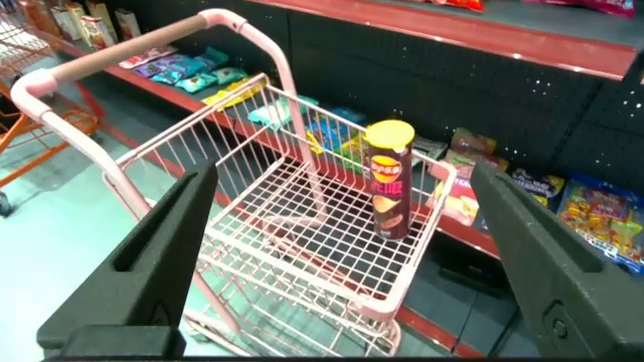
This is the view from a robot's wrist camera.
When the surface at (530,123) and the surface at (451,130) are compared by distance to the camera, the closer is the surface at (530,123).
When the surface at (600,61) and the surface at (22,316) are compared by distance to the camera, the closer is the surface at (600,61).
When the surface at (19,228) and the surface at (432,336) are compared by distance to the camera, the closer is the surface at (432,336).
